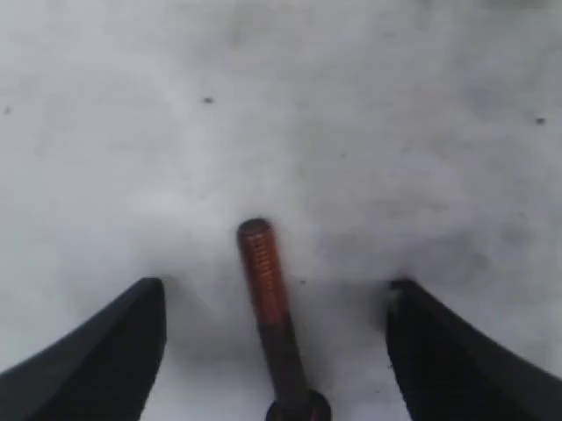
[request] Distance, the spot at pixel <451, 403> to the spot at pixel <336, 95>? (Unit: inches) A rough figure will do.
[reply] 3 inches
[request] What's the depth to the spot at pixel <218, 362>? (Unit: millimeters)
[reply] Approximately 140 millimeters.
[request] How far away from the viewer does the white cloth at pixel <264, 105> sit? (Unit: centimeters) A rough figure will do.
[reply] That's 10 centimeters.
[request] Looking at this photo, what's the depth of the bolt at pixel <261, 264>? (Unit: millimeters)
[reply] The bolt at pixel <261, 264> sits about 111 millimeters away.
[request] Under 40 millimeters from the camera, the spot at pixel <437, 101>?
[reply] Nope
